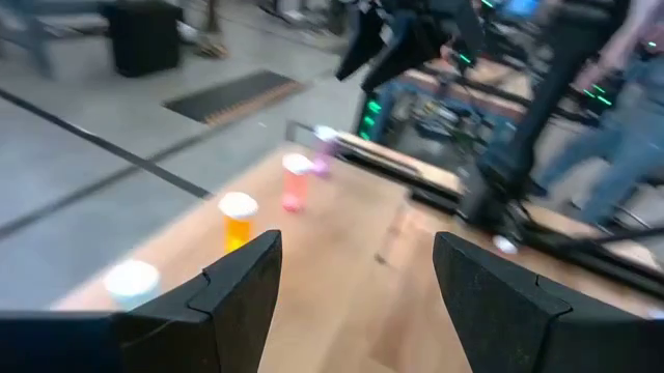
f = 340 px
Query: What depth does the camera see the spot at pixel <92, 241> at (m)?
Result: 1.463 m
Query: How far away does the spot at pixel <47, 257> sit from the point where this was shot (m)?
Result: 1.361 m
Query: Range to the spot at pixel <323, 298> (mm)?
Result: 303 mm
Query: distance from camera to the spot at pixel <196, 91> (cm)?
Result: 295.9 cm
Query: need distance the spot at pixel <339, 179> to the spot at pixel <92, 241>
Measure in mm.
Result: 1484 mm
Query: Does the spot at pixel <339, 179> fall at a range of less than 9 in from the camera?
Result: No
